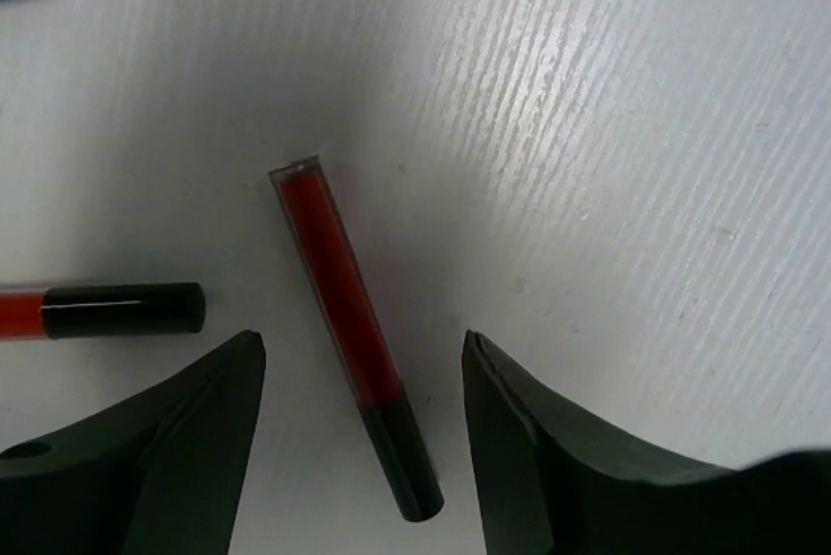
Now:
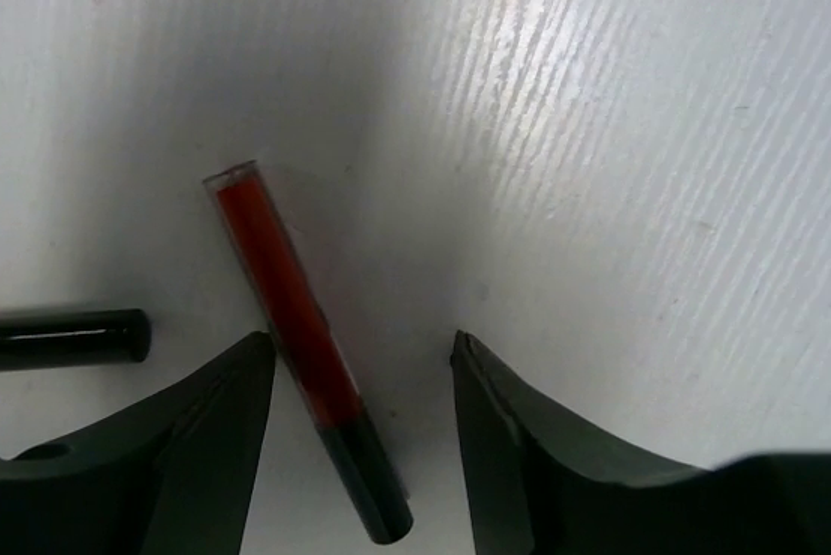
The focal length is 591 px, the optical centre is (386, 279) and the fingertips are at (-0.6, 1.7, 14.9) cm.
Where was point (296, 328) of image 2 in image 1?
[344, 311]
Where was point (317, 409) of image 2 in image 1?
[360, 391]
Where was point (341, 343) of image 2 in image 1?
[384, 328]
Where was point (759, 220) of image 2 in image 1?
[775, 228]
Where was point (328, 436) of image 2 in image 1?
[369, 417]
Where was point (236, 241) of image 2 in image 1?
[295, 228]
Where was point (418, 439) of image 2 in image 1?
[453, 424]
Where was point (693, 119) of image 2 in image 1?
[718, 133]
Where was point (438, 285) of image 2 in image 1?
[476, 277]
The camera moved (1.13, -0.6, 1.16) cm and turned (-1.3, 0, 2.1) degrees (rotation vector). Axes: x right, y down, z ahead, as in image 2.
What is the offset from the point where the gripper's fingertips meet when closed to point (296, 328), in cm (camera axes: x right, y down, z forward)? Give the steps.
Same point in image 1: (344, 311)
Lens distortion: small
Corrected for the turn = (344, 311) rotated by (1.3, 0, -2.1) degrees = (345, 299)
Parallax in x = 345 - 296 = 49 px
Pixels from centre = 345 - 386 = -41 px
Depth = (focal length · move right - pixels from centre · move ahead) / parallax = (591 · 1.13 - (-41) · 1.16) / 49 = (667.83 - (-47.56)) / 49 = 715.39 / 49 = 14.6 cm
Right of the camera = (x - centre x) · depth / focal length = (296 - 386) · 14.6 / 591 = -2.2 cm
Down from the camera = (y - centre y) · depth / focal length = (328 - 279) · 14.6 / 591 = 1.2 cm
Offset = (right, down, depth) - fingertips = (-2.2, 1.2, 14.6) - (-0.6, 1.7, 14.9) = (-1.6, -0.5, -0.3) cm
Between the fingers? yes
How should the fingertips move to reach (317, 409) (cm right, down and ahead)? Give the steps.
Same point in image 1: (360, 391)
Lens distortion: small
Corrected for the turn = (360, 391) rotated by (1.3, 0, -2.1) degrees = (364, 378)
Parallax in x = 364 - 317 = 47 px
Pixels from centre = 364 - 386 = -22 px
Depth = (focal length · move right - pixels from centre · move ahead) / parallax = (591 · 1.13 - (-22) · 1.16) / 47 = (667.83 - (-25.52)) / 47 = 693.35 / 47 = 14.8 cm
Right of the camera = (x - centre x) · depth / focal length = (317 - 386) · 14.8 / 591 = -1.7 cm
Down from the camera = (y - centre y) · depth / focal length = (409 - 279) · 14.8 / 591 = 3.3 cm
Offset = (right, down, depth) - fingertips = (-1.7, 3.3, 14.8) - (-0.6, 1.7, 14.9) = (-1.1, 1.6, -0.1) cm
Between the fingers? yes
